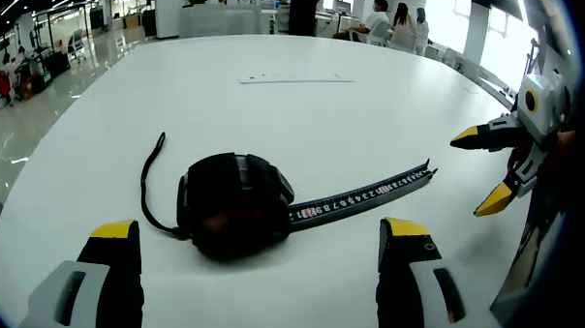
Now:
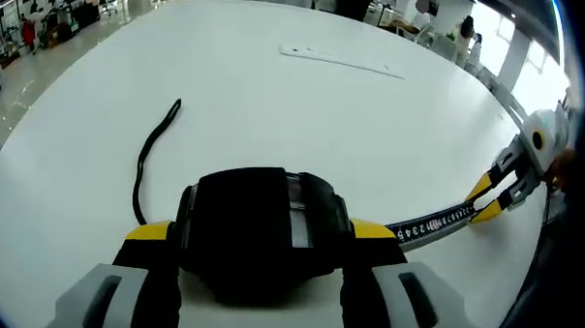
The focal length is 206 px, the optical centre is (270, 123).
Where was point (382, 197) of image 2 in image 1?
[335, 179]
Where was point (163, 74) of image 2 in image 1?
[146, 115]
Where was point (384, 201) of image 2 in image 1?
[338, 181]
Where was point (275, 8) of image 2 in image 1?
[233, 39]
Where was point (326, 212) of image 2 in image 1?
[260, 171]
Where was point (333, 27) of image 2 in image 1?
[288, 48]
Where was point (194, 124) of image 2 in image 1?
[178, 149]
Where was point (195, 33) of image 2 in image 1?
[166, 75]
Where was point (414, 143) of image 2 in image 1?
[364, 133]
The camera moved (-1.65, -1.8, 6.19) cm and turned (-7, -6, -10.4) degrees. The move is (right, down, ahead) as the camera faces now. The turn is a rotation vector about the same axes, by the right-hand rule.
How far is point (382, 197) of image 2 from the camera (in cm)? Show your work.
In image 1: (335, 179)
Lens distortion: too large to triangulate
Estimated depth ≈ 16.9 cm
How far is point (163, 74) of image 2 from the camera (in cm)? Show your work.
In image 1: (146, 115)
Lens distortion: too large to triangulate
Estimated depth ≈ 26.8 cm
